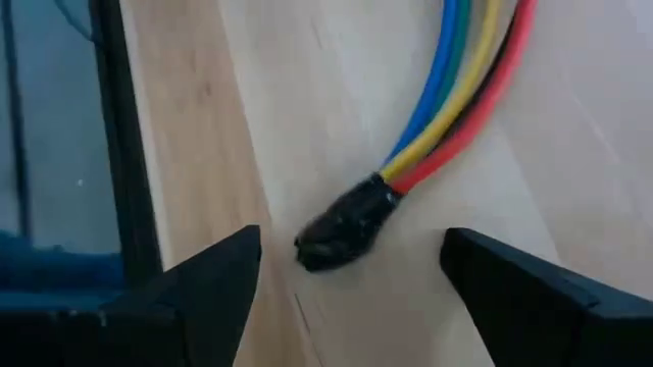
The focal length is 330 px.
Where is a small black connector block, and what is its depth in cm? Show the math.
Location: (334, 240)
Opposite edges: (304, 265), (393, 190)
Size in the image = sqrt((393 - 304)**2 + (265 - 190)**2) = 116 px
Real size ~ 3.7 cm
Distance from the camera = focal length * real size / size in the image = 330 * 3.7 / 116 = 10.5 cm
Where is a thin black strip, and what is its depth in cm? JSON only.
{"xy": [141, 256], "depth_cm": 13.1}
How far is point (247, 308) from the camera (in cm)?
9.2
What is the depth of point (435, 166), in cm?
9.9
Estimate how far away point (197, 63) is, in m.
0.135
